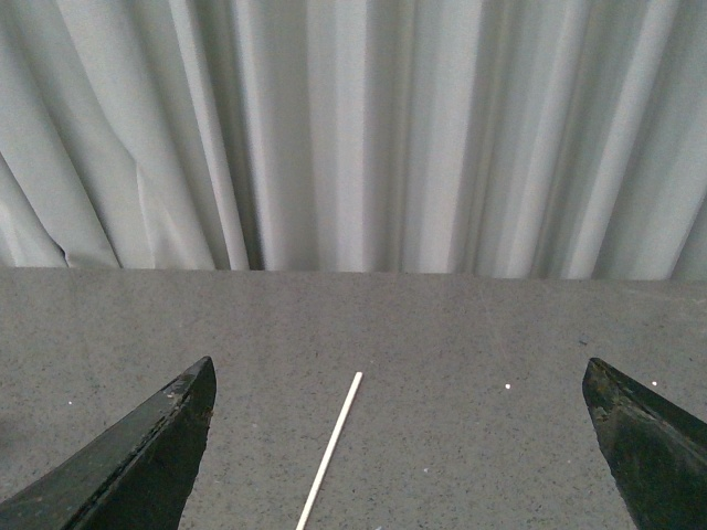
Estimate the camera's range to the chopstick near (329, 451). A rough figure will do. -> Its depth is about 41 centimeters.
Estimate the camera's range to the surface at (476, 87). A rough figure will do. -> Its depth is about 55 centimeters.
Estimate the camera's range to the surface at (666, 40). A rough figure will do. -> Its depth is about 51 centimeters.
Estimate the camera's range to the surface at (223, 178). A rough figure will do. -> Its depth is about 62 centimeters.
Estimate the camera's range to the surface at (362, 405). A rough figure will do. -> Its depth is about 46 centimeters.
